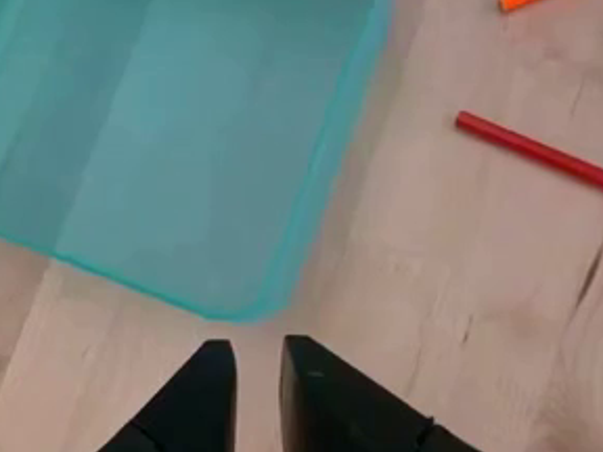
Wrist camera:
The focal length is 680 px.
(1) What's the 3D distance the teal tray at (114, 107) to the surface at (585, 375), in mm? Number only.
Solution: 253
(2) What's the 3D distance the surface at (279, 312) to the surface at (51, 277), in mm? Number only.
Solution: 122
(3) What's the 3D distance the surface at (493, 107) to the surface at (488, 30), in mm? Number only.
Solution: 38
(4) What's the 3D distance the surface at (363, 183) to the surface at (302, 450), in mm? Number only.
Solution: 243
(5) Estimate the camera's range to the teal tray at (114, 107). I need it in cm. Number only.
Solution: 35.5
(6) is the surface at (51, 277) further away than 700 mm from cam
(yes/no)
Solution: No
